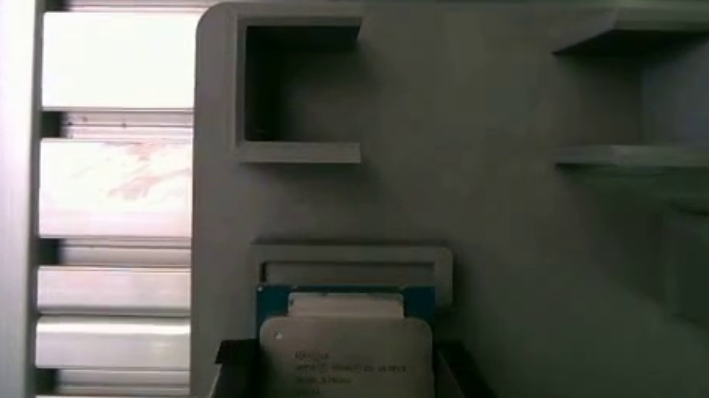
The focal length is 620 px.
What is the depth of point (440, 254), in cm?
17.9
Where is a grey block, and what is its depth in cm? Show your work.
Location: (683, 65)
Opposite edges: (653, 13), (653, 166)
Span in pixels = 166 − 13 = 153 px
Physical span ≈ 3.8 cm
Depth = focal length × physical span / span in pixels = 620 × 3.8 / 153 = 15.4 cm
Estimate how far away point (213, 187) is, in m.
0.187
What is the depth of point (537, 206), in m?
0.186
